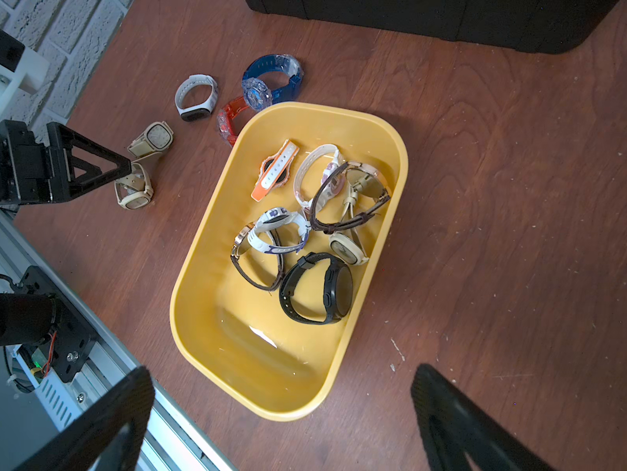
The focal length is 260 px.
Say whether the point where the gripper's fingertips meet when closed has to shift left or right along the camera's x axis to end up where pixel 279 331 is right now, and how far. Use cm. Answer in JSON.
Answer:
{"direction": "left", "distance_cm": 2.7}

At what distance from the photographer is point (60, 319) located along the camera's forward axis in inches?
13.37

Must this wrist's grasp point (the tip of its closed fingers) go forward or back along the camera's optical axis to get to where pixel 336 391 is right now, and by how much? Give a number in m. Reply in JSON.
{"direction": "forward", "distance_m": 0.156}

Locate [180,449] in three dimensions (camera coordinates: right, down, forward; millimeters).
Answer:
(-145, 216, 274)

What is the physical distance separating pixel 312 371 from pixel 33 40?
0.715 meters

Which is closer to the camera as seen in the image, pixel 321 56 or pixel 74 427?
pixel 74 427

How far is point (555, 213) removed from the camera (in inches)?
9.60

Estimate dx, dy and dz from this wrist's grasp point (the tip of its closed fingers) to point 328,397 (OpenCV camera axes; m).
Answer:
(0.022, 0.092, 0.156)

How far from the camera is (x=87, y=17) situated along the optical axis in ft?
1.609

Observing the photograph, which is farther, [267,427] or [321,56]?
[321,56]

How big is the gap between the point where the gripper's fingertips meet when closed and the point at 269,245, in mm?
166

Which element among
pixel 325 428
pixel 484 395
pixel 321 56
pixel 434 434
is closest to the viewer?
pixel 434 434

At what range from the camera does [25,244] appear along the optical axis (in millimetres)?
405

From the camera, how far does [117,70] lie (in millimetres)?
443

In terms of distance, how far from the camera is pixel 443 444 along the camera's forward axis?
88 millimetres

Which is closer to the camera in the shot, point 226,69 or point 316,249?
point 316,249

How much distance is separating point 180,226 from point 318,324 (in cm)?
21.8

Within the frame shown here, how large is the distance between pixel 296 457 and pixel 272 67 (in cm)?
41.1

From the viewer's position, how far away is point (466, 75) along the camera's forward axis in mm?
286

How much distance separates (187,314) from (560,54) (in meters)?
0.421

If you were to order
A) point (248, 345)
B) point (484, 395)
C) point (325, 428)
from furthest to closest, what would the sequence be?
point (248, 345), point (325, 428), point (484, 395)

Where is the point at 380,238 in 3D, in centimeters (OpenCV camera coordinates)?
(4.9, 0.2, 20.6)

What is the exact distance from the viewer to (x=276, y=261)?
0.938 ft

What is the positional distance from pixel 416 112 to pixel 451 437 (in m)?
0.279

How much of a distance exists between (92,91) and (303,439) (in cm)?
62.2

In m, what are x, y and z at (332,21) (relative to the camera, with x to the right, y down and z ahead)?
(0.023, -0.259, 0.345)

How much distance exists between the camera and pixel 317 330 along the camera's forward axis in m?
0.263
